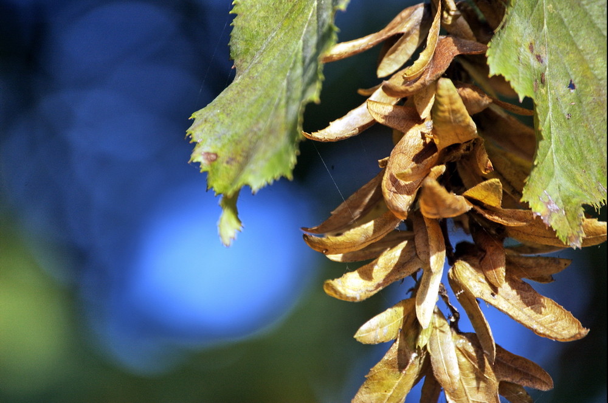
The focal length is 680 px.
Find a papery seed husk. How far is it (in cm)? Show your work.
Pixel: (523, 304)
Edge pixels: (452, 267), (582, 337)
Apparent size = √((582 − 452)² + (337 − 267)²) = 148 px
True size ≈ 3.3 cm
Depth = focal length × true size ÷ apparent size = 680 × 3.3 ÷ 148 = 15.2 cm
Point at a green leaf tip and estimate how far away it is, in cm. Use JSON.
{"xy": [228, 219], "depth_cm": 13.7}
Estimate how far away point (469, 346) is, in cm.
16.0
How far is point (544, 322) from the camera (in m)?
0.153
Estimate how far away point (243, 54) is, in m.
0.160
